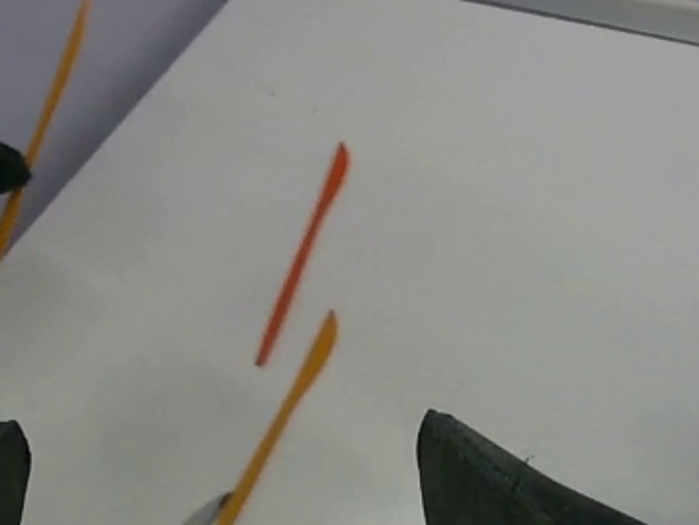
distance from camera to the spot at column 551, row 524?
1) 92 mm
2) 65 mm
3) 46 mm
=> 1
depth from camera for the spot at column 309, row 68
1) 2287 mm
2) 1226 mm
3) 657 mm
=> 3
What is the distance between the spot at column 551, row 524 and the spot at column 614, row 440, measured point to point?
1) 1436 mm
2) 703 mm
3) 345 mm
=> 3
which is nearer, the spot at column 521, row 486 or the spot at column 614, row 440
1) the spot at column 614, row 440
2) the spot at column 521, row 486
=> 2
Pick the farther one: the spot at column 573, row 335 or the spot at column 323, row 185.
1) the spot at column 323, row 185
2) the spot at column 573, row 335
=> 1
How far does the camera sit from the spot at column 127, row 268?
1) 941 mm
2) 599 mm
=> 2
